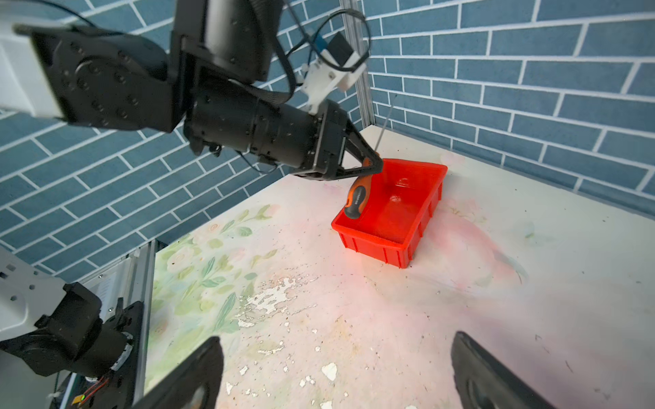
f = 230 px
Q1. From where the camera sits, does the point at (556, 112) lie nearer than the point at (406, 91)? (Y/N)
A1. Y

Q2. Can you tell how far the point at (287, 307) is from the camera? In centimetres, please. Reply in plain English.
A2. It's about 37.3 cm away.

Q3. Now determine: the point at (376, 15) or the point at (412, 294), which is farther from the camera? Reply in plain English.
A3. Probably the point at (376, 15).

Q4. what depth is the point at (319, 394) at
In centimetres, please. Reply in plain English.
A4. Looks like 27.9 cm.

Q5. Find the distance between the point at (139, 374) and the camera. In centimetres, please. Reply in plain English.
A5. Depth: 36.0 cm.

